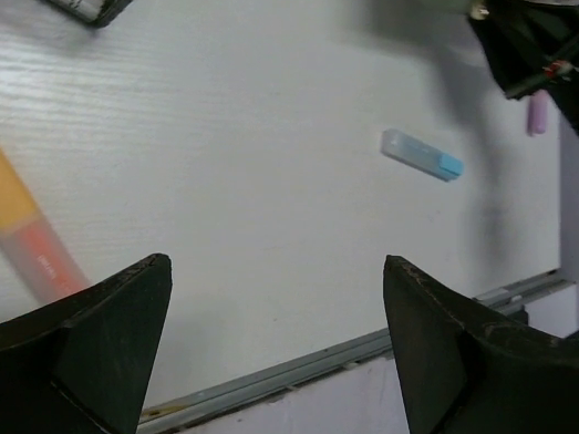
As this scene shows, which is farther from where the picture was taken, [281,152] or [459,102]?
[459,102]

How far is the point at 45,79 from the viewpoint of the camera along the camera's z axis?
236 mm

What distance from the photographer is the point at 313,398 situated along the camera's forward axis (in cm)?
35.8

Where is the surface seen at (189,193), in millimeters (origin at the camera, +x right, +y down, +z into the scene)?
(-67, -16, 291)

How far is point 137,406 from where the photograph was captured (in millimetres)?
121

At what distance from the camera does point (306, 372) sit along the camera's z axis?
1.177 ft

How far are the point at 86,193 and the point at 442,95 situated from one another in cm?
37.3

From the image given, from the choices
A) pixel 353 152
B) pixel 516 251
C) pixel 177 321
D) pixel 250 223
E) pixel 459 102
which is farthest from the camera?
pixel 516 251

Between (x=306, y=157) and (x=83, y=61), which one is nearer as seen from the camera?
(x=83, y=61)

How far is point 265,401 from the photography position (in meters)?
0.330

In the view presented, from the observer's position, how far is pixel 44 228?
22.5 centimetres

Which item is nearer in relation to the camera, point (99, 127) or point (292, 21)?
point (99, 127)

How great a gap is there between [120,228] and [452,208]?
14.17 inches

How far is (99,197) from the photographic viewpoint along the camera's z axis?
0.256 metres

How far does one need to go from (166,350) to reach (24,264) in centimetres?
10.4

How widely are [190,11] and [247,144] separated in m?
0.096

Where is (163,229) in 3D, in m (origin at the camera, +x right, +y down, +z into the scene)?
(-0.081, 0.008, 0.280)

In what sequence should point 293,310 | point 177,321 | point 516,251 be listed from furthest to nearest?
point 516,251 > point 293,310 > point 177,321

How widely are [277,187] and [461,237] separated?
10.49 inches

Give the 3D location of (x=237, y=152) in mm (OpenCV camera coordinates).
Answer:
(-37, -46, 312)

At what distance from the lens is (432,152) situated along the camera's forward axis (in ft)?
1.435

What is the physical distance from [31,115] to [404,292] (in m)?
0.219

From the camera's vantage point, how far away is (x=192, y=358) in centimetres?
29.6
